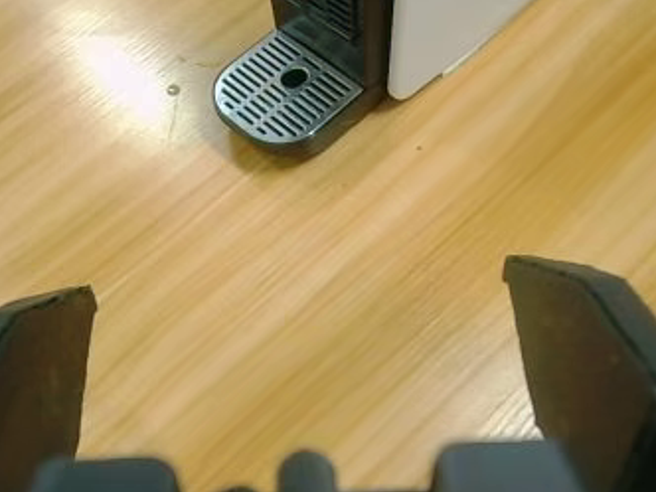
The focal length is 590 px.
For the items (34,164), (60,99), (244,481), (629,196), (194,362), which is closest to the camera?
(244,481)

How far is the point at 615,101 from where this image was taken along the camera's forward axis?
415 millimetres

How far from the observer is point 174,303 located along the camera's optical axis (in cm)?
34.8

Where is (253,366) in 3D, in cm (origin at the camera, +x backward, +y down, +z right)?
(-32.5, 6.8, -4.2)

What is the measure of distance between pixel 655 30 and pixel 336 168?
25.0 cm

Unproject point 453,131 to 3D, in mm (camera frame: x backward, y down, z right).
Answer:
(-408, -74, 82)

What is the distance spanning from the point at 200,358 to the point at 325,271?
9.1 cm

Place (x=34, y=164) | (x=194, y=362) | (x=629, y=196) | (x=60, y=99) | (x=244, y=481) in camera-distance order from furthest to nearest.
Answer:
(x=60, y=99), (x=34, y=164), (x=629, y=196), (x=194, y=362), (x=244, y=481)

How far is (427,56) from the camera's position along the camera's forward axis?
0.403 m

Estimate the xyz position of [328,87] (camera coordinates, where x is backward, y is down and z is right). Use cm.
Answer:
(-40.0, -10.1, 0.0)

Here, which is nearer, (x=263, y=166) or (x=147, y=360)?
(x=147, y=360)

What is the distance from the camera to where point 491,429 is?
304mm

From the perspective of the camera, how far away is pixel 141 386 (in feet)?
1.051

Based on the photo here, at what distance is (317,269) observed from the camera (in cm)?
35.7

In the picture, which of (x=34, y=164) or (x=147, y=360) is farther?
(x=34, y=164)

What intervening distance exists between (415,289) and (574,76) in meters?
0.198

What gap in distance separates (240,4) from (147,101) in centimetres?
11.2

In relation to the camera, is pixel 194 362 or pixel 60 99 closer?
pixel 194 362

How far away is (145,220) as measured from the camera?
0.379 metres

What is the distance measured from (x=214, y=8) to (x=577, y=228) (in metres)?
0.313

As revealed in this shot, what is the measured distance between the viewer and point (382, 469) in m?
0.293

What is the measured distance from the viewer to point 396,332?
33.3 centimetres

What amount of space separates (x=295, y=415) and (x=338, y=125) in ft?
0.630
